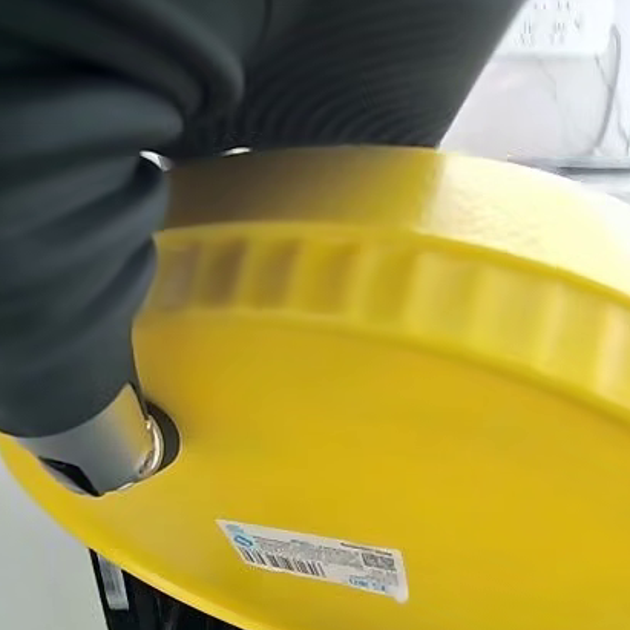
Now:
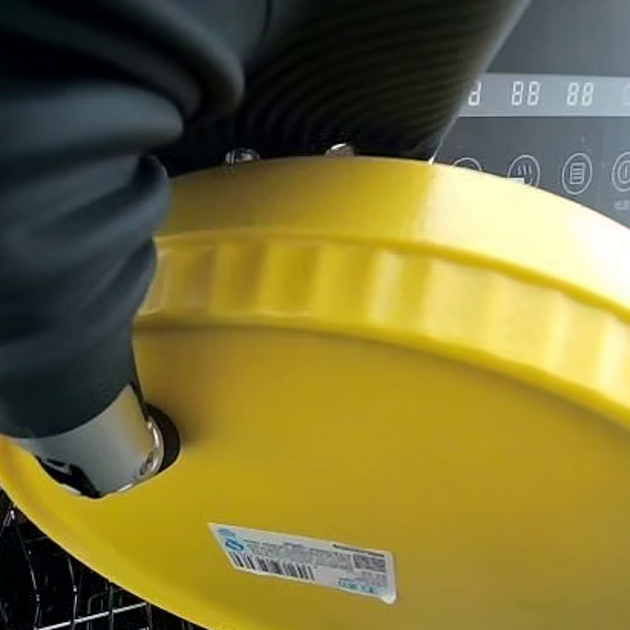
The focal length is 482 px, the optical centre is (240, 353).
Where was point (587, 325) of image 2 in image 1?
moved
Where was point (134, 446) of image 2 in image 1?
on the gripper
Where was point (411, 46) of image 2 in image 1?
on the gripper
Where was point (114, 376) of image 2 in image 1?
on the gripper
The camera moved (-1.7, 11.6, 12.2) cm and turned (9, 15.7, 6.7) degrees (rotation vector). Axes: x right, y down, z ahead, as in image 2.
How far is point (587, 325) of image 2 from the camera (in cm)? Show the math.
Same point in image 1: it moved, so can't triangulate
Depth ~ 6.8 cm
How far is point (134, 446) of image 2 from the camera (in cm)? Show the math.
Same point in image 1: it moves with the camera, so can't triangulate
Depth ~ 9.1 cm
